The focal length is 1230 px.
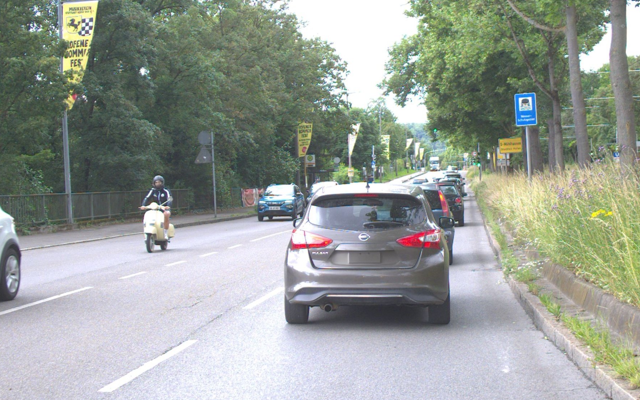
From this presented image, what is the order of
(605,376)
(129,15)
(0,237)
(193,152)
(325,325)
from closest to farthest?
(605,376), (325,325), (0,237), (129,15), (193,152)

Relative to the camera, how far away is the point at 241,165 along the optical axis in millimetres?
71549

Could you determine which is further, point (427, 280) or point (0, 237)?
point (0, 237)

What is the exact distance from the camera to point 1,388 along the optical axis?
9246mm

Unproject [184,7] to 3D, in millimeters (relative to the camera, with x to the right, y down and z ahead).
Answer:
(-6938, -9785, 63030)

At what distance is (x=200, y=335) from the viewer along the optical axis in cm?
1234

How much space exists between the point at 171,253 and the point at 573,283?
12.9 m

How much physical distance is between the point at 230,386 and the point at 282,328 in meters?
3.49

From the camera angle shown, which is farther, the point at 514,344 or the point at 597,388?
the point at 514,344

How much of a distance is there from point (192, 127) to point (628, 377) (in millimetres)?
52450

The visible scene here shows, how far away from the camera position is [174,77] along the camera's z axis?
53090 millimetres

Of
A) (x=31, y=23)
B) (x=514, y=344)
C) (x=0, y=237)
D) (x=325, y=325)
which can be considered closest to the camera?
(x=514, y=344)

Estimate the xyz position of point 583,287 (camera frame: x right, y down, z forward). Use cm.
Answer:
(293, 97, 1374)

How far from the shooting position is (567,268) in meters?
15.7

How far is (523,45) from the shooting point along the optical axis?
38732 millimetres

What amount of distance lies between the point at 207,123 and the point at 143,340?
135 feet

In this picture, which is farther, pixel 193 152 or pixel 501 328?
pixel 193 152

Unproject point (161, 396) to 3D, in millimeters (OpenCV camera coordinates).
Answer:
(-1145, 1411, 8891)

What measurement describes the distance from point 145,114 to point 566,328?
119 feet

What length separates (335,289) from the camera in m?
12.4

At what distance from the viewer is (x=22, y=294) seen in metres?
16.6

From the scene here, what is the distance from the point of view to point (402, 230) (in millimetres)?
12563

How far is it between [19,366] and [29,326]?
9.26ft
